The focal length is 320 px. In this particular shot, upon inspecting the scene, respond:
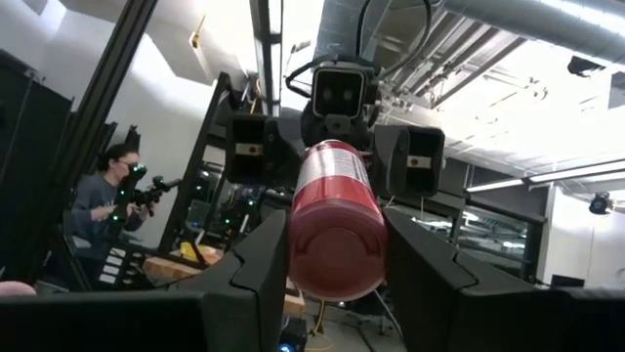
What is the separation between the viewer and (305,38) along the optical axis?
121.90 inches

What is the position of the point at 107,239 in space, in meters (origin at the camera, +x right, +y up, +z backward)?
(-1.022, -0.333, -1.593)

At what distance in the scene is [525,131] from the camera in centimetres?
371.2

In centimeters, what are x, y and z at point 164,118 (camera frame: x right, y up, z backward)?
(-166.1, 61.7, -361.1)

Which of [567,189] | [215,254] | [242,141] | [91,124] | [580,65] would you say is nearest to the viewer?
[242,141]

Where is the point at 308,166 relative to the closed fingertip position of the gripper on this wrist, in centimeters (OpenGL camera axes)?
(-1.2, 2.1, -2.4)

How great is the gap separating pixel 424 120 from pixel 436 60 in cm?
103.8

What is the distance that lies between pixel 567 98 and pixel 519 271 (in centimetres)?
266.1

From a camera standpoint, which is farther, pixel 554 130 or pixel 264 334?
pixel 554 130

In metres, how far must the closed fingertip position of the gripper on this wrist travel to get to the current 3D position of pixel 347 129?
0.187

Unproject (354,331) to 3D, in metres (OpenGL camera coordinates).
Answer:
(0.589, -2.144, -4.279)

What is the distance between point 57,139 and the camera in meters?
2.967

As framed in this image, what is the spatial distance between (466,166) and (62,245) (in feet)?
16.781

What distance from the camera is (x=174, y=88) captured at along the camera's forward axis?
3703 millimetres

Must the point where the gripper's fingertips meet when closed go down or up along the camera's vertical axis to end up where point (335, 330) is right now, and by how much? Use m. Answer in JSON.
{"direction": "down", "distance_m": 2.026}

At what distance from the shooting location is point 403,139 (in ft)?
0.851

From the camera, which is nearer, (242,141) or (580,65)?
(242,141)

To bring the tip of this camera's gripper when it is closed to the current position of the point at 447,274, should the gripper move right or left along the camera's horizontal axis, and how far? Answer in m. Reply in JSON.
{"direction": "right", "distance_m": 0.017}

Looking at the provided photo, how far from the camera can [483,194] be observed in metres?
4.737

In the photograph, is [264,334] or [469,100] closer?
[264,334]

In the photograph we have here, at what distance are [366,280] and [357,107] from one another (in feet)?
0.709

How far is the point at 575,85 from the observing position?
2.939 metres

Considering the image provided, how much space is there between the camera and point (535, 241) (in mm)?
4608

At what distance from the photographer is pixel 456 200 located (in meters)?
4.781

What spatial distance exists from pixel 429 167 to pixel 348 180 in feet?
0.621

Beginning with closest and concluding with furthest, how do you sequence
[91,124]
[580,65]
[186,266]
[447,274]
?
[447,274]
[91,124]
[186,266]
[580,65]

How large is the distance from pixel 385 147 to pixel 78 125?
0.539 m
